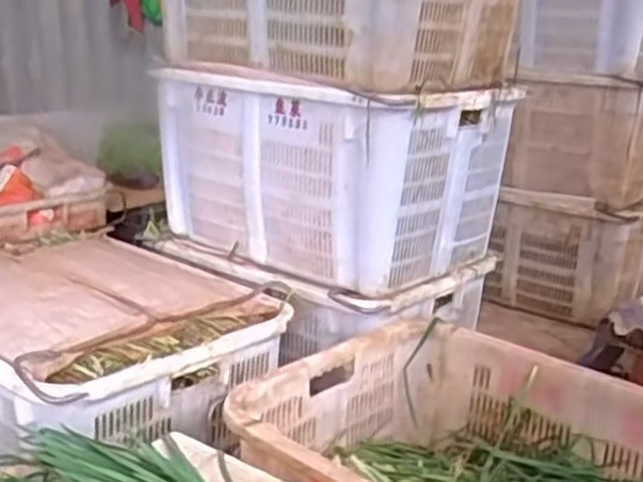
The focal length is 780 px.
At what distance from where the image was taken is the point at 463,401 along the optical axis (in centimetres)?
135.7

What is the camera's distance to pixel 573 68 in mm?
2680

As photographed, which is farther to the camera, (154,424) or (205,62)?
(205,62)

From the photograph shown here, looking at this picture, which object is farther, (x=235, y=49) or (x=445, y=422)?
(x=235, y=49)

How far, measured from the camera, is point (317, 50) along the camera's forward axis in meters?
1.453

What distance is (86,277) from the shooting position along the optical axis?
1.461 m

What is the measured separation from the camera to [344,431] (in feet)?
4.184

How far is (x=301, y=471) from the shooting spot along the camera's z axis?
35.91 inches

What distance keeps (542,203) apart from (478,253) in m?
0.933

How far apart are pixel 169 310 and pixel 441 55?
0.671 m

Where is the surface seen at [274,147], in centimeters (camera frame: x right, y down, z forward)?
(-9.0, -18.0, 152.8)

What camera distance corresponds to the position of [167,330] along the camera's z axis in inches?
49.26

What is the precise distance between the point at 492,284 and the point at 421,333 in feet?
4.789

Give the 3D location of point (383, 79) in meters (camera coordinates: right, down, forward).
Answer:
(0.106, -0.274, 1.349)

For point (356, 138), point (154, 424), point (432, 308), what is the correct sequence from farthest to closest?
point (432, 308), point (356, 138), point (154, 424)

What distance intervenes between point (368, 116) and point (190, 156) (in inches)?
20.90

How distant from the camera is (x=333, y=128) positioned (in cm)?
140.5

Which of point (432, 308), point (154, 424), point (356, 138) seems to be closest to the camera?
point (154, 424)

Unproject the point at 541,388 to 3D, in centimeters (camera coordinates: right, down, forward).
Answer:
(34.6, 23.2, 121.9)

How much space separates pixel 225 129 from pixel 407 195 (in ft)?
1.403

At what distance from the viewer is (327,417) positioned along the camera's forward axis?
1.243 meters

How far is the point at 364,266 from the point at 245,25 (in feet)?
1.746

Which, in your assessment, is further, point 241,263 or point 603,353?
point 241,263
